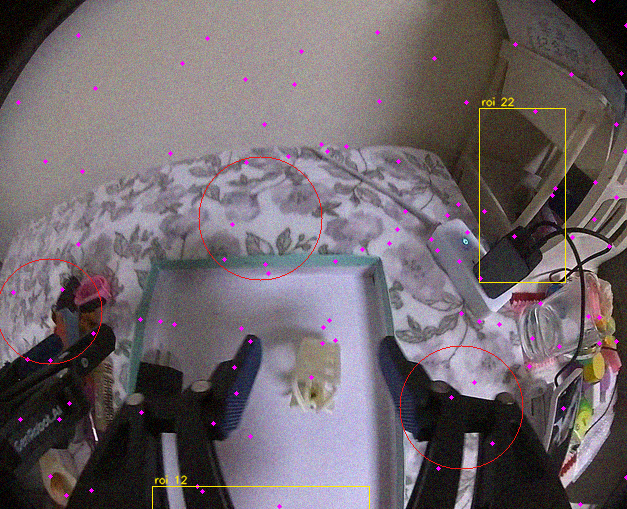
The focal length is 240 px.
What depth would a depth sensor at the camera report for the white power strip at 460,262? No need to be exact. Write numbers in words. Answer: Twenty-two centimetres.
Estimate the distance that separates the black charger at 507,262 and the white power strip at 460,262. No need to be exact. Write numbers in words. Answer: Six centimetres.
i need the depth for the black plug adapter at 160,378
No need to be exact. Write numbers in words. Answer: Sixteen centimetres.
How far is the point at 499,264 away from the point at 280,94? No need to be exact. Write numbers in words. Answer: Thirty-six centimetres.
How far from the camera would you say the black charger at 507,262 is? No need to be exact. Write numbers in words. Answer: Sixteen centimetres.
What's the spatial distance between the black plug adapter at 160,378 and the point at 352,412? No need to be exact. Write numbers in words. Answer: Sixteen centimetres.
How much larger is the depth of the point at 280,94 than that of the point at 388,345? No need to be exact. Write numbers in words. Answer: Nineteen centimetres.
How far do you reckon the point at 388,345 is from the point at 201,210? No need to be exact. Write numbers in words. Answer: Twenty-eight centimetres.
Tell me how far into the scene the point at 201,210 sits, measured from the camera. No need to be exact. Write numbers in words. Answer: Twenty-eight centimetres.
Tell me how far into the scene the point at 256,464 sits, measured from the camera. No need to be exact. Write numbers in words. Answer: Fifteen centimetres.
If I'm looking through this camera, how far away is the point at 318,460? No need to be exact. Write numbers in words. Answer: Fifteen centimetres.
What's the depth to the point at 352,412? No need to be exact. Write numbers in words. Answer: Eighteen centimetres.
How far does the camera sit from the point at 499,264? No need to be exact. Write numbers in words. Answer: Seventeen centimetres.
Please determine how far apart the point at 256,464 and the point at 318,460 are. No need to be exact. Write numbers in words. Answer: Five centimetres.
